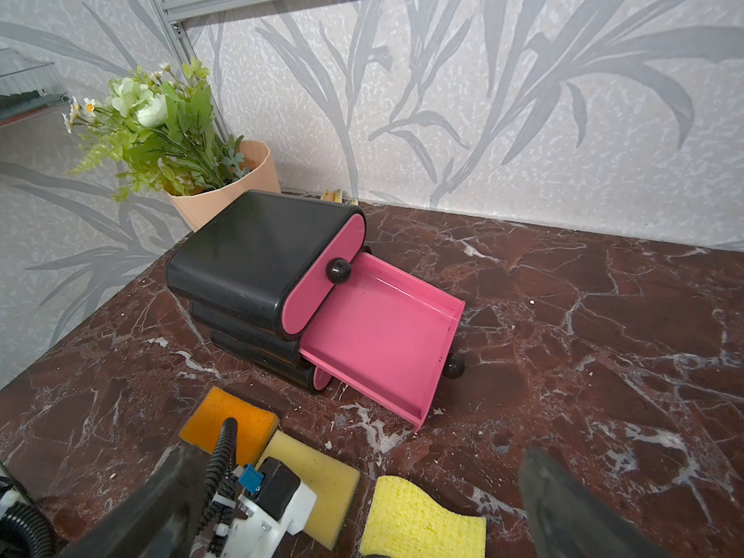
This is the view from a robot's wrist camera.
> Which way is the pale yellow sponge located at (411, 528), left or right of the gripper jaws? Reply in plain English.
To line up with the pale yellow sponge located at (411, 528), the gripper must shift right.
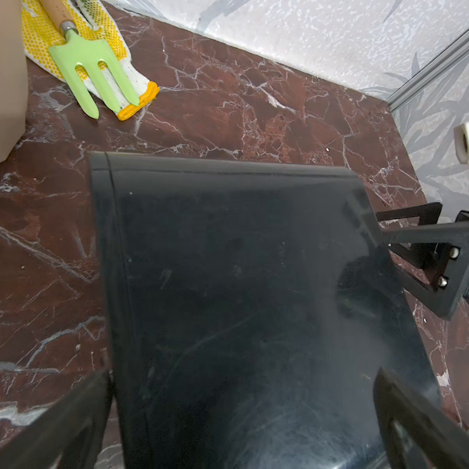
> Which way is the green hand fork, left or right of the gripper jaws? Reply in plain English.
To line up with the green hand fork, the gripper must shift left.
